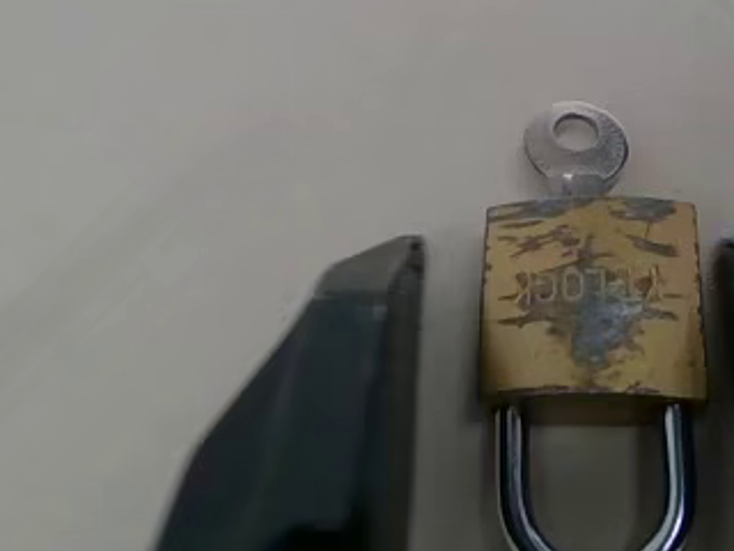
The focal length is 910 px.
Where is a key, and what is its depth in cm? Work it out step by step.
Pixel: (572, 152)
Opposite edges: (540, 174), (618, 124)
Span in the image = √((618 − 540)² + (174 − 124)²) = 93 px
Physical span ≈ 1.2 cm
Distance from the camera = focal length × physical span / span in the image = 910 × 1.2 / 93 = 11.7 cm
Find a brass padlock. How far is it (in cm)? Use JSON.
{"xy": [590, 301], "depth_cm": 9.7}
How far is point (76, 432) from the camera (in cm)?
9.9
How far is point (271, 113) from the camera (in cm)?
11.9
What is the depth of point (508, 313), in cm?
9.8
